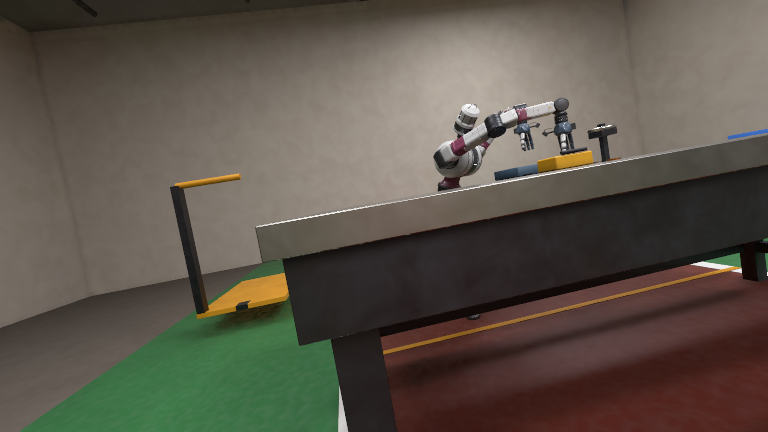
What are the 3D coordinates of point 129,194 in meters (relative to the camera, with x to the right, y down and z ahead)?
(-5.119, -0.432, 6.099)

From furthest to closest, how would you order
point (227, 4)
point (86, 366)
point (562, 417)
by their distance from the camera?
point (227, 4), point (86, 366), point (562, 417)

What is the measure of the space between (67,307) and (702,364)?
7844 millimetres

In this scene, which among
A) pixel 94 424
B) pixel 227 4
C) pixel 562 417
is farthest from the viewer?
pixel 227 4

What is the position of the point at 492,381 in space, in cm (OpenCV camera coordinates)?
(46.5, 71.0, 130.1)

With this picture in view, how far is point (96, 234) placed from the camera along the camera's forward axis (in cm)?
604.1

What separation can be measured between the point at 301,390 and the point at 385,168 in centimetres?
562.5

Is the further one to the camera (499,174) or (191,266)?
(191,266)

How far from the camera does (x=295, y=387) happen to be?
1526 millimetres

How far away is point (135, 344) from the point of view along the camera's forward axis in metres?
2.64

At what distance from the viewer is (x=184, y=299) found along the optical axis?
4.14 metres

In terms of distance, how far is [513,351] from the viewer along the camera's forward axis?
149.7 centimetres

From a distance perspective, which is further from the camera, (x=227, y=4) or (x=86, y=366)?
(x=227, y=4)

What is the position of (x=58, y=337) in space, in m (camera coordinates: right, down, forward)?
(-3.575, 1.334, 3.330)

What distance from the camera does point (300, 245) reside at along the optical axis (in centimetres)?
36.6

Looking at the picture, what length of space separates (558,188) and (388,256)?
0.808ft

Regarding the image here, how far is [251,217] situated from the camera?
21.053ft

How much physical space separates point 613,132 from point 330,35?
6.58 m

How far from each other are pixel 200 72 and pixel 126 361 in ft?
19.43

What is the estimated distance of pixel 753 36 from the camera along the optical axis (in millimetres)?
5314

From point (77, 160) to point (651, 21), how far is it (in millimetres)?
12552

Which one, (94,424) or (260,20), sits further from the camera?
(260,20)

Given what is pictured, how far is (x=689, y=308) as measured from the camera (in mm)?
1604
